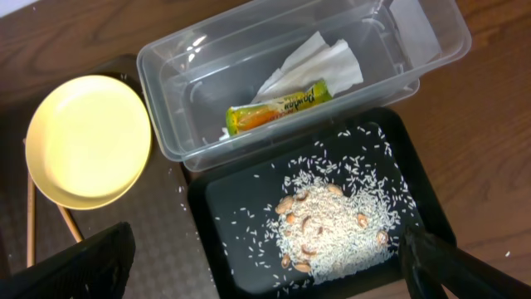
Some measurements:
Say whether the green-and-yellow wrapper near column 247, row 116 is less than 40 cm from the pincer tips. (yes/no) Yes.
Are my fingertips within 21 cm of the black tray near column 227, row 190? (yes/no) No.
